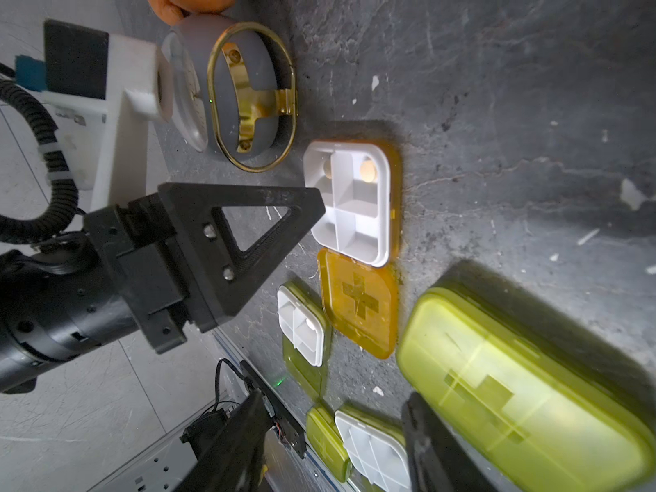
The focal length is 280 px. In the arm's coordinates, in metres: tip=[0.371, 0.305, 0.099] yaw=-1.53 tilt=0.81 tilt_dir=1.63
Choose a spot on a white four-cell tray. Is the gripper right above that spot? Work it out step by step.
White four-cell tray: at (345, 168)
Going straight down, the gripper lands at: (440, 309)
Offset right in the picture ≈ -0.067 m
Offset up in the picture ≈ 0.054 m
Picture right, in the arm's axes = (cos(yaw), sin(yaw)) = (cos(-1.53), sin(-1.53)) = (0.041, -0.999)
Picture up, in the arm's axes = (-sin(yaw), cos(yaw)) = (0.999, 0.041)
Move = offset right * picture right + offset up * picture up = -0.067 * (0.041, -0.999) + 0.054 * (0.999, 0.041) = (0.051, 0.069) m
Goal = tip + move = (0.371, 0.305) + (0.051, 0.069) = (0.422, 0.374) m
Length of the move = sqrt(0.051^2 + 0.069^2) = 0.086 m
Lined up (within 0.02 m)? 0.086 >= 0.02, so no
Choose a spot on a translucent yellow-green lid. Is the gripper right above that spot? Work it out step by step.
Translucent yellow-green lid: at (324, 436)
Going straight down, the gripper lands at: (440, 309)
Offset right in the picture ≈ -0.102 m
Offset up in the picture ≈ -0.233 m
Picture right, in the arm's axes = (cos(yaw), sin(yaw)) = (cos(-1.53), sin(-1.53)) = (0.041, -0.999)
Picture up, in the arm's axes = (-sin(yaw), cos(yaw)) = (0.999, 0.041)
Move = offset right * picture right + offset up * picture up = -0.102 * (0.041, -0.999) + (-0.233) * (0.999, 0.041) = (-0.237, 0.092) m
Goal = tip + move = (0.371, 0.305) + (-0.237, 0.092) = (0.134, 0.397) m
Length of the move = sqrt((-0.237)^2 + 0.092^2) = 0.254 m
Lined up (within 0.02 m)? 0.254 >= 0.02, so no
